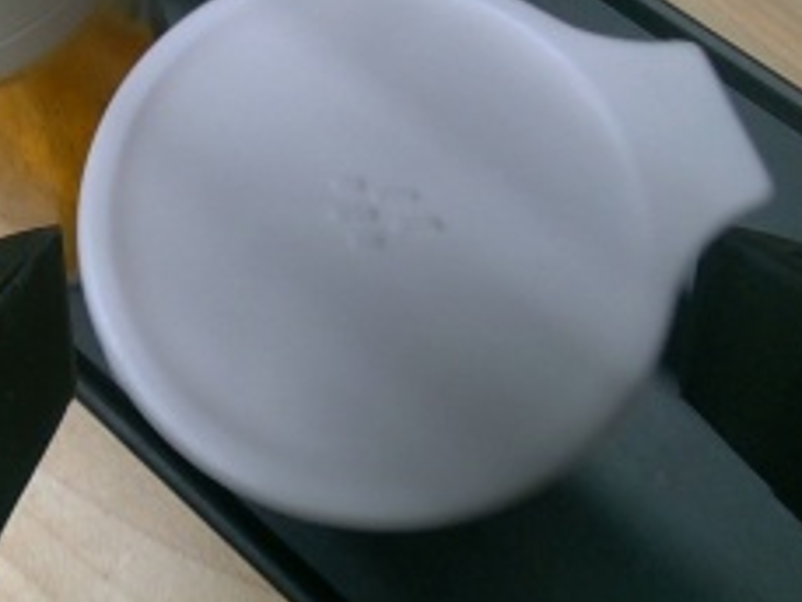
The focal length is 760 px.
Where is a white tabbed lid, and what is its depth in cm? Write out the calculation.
Pixel: (379, 299)
Opposite edges: (102, 342), (630, 153)
Size in the image = √((630 - 102)² + (342 - 153)²) = 561 px
Physical size ≈ 5.6 cm
Depth = focal length · physical size / size in the image = 760 · 5.6 / 561 = 7.6 cm
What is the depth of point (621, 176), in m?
0.078
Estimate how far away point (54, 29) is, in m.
0.107
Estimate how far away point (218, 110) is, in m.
0.079
